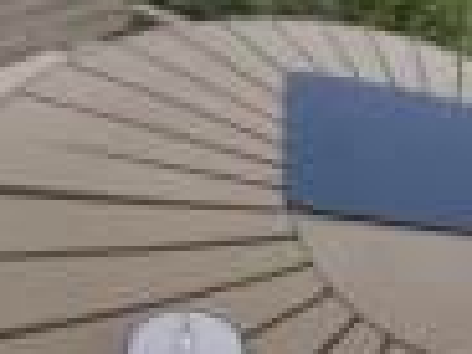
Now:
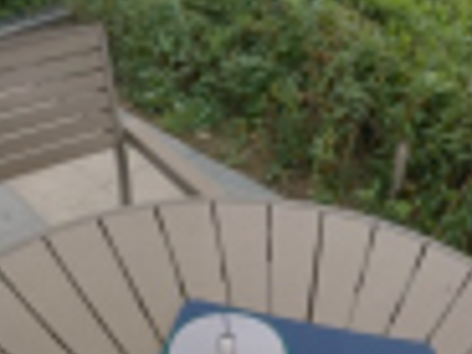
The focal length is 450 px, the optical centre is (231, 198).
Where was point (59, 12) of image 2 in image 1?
out of view
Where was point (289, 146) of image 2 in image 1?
hidden
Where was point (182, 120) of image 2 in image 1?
hidden
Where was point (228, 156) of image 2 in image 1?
hidden
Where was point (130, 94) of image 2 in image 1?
hidden
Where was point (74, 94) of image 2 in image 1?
out of view
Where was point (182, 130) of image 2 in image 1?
hidden
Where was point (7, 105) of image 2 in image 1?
out of view
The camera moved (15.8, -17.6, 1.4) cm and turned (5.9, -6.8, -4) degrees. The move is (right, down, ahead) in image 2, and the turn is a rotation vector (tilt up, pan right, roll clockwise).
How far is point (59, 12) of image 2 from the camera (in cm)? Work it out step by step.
Match in image 1: out of view, so can't triangulate
Depth by eye ≈ 293.9 cm
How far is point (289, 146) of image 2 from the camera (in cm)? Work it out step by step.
Match in image 1: hidden, so can't triangulate
Depth by eye ≈ 189.0 cm
